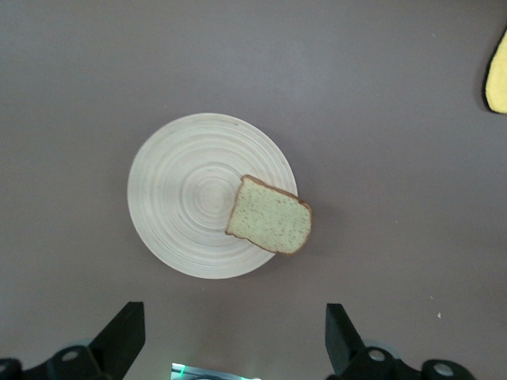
Q1. In terms of the image's left and right, which way does the slice go to reach the plate @ (187,169)?
A1. Left.

Q2. Would moving the gripper ahead by 0.7m carry its fingertips past the plate @ (187,169)?
A2. Yes.

